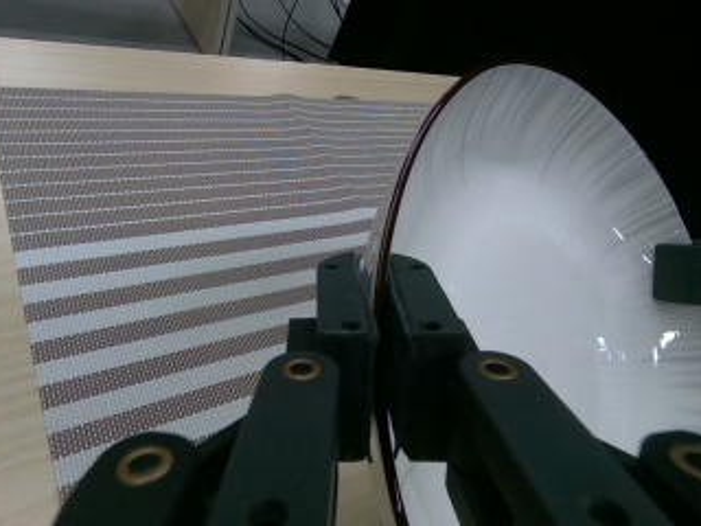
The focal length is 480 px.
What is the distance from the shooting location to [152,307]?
248mm

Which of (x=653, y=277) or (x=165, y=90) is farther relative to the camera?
(x=165, y=90)

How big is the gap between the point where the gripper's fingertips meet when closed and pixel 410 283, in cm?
2.2

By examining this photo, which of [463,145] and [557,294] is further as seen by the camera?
[557,294]

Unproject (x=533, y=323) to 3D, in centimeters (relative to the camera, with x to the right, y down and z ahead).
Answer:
(7.0, 2.3, 18.4)

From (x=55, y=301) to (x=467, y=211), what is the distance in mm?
201

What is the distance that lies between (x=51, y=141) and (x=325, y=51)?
1.819 meters

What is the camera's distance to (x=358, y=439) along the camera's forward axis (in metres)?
0.077

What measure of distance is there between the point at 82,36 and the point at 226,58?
1.448 meters

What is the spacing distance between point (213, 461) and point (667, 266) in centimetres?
20.3

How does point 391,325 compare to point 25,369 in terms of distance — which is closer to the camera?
point 391,325

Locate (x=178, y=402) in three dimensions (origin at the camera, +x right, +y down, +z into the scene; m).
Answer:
(-0.081, 0.065, 0.220)

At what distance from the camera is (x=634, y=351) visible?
202 millimetres

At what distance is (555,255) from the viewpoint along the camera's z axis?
0.192 m

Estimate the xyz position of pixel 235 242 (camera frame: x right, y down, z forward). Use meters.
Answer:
(-0.073, -0.013, 0.300)

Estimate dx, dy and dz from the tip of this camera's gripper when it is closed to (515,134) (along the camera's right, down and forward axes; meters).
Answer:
(0.053, -0.053, 0.057)

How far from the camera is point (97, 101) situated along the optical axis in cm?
34.2

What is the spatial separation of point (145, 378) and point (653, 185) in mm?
241

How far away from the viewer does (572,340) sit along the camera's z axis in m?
0.193

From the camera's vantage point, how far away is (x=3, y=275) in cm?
22.9

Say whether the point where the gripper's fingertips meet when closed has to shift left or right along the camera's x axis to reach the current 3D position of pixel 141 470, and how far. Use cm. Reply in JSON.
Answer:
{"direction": "left", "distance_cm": 3.0}

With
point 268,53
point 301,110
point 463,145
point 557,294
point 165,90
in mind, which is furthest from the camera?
point 268,53

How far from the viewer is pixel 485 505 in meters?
0.065

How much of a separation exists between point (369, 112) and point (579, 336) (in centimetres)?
35.0

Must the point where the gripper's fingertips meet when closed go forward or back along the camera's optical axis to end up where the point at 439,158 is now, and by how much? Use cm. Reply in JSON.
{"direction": "forward", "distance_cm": 4.2}

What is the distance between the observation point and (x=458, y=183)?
0.540ft

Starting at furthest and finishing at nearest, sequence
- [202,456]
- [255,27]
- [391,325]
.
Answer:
1. [255,27]
2. [391,325]
3. [202,456]
